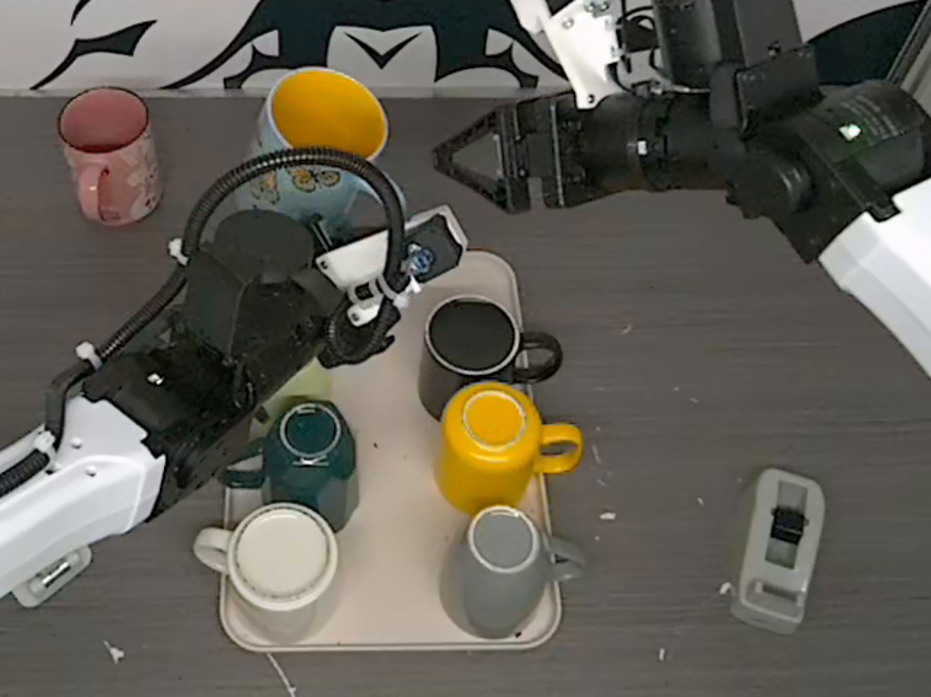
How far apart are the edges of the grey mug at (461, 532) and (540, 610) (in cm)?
10.4
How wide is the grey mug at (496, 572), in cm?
10.7
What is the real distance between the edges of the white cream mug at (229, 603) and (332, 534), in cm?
8.9
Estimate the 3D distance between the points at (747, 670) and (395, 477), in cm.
30.9
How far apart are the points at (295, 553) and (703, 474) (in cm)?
36.2
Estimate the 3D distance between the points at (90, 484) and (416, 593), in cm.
42.1
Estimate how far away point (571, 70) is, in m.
0.647
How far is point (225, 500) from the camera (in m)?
0.920
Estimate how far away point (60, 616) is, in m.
0.875
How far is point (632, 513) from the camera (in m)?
0.922
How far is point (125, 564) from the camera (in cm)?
89.2
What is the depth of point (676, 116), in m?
0.605
